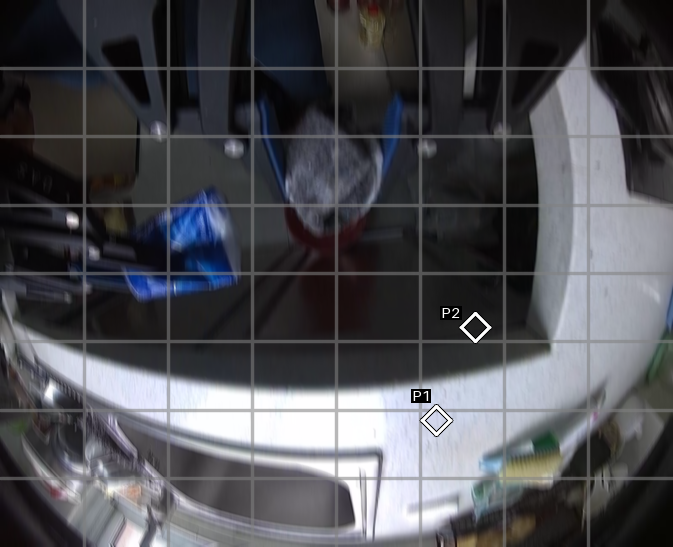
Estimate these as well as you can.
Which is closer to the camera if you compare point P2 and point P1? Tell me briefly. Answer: Going with point P1.
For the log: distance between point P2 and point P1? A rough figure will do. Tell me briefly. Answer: Best guess: 0.12m.
